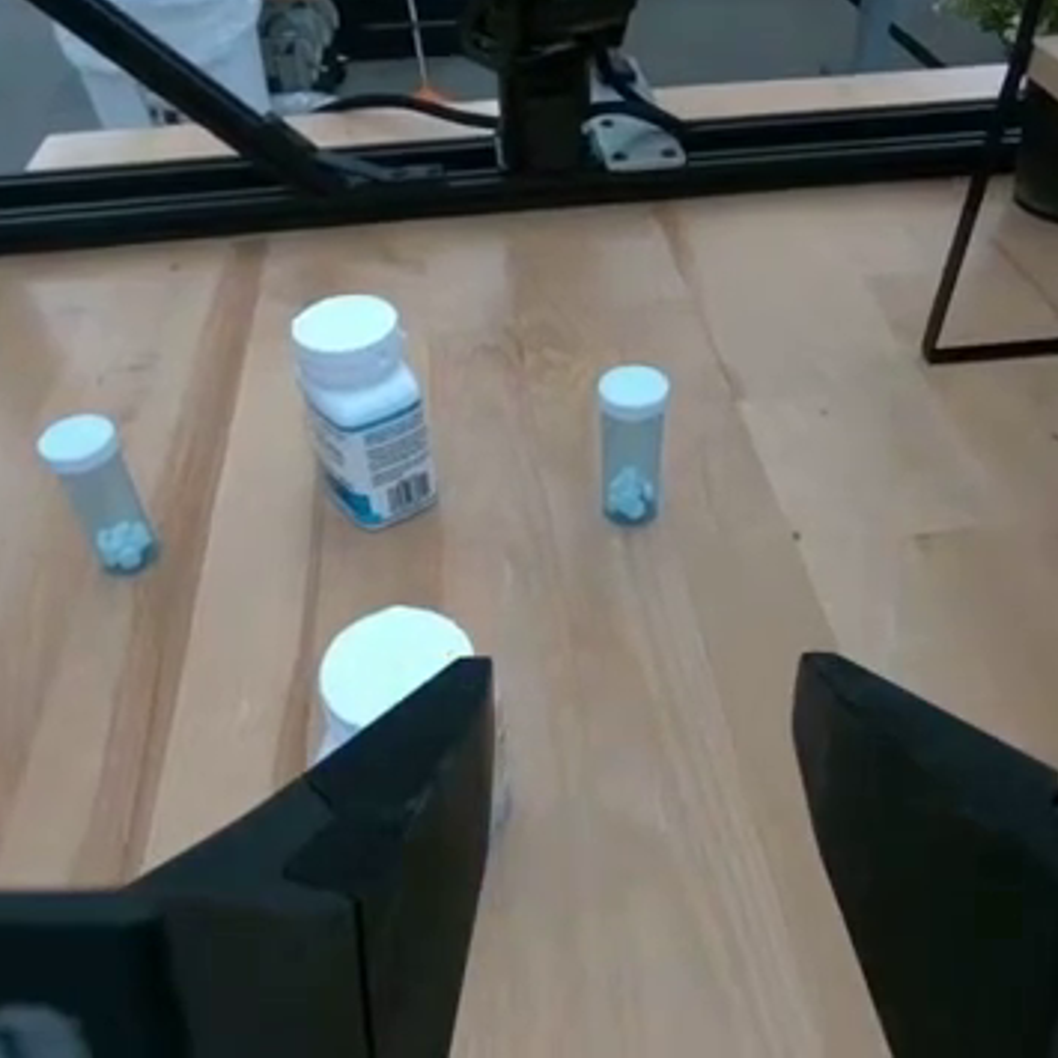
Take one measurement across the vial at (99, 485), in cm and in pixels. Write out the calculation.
Actual size ≈ 6.5 cm
Endpoints: (65, 417), (140, 567)
Apparent size = sqrt((140 - 65)^2 + (567 - 417)^2) = 168 px
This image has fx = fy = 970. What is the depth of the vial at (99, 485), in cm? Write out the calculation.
Distance = focal length * actual size / apparent size = 970 * 6.5 / 168 = 37.5 cm
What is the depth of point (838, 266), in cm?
53.6
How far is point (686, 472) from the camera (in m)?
0.42
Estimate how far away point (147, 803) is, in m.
0.31
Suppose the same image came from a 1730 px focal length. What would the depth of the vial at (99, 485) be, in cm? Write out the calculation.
Distance = focal length * actual size / apparent size = 1730 * 6.5 / 168 = 66.9 cm
